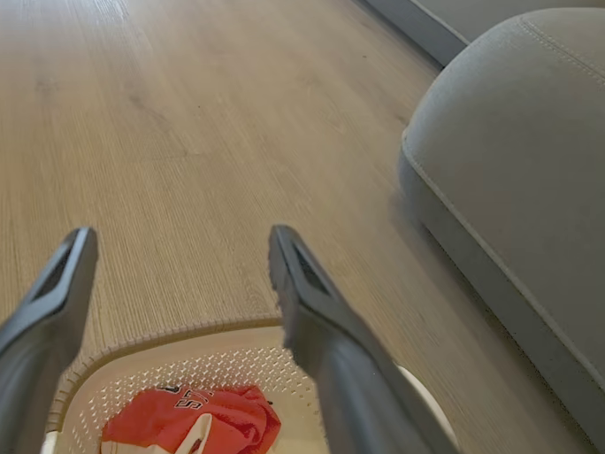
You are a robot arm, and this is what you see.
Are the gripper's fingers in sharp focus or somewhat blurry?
Somewhat blurry

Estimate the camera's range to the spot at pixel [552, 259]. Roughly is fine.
About 55 centimeters from the camera.

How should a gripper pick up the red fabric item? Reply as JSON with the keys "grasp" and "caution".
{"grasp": "pinch a raised fold of the fabric", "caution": "lift slowly so it does not snag on the container"}

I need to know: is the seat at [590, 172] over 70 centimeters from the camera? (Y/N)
N.

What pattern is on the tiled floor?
It isn't tiled; the floor looks like wood.

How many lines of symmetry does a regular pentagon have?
A regular pentagon has five lines of symmetry.

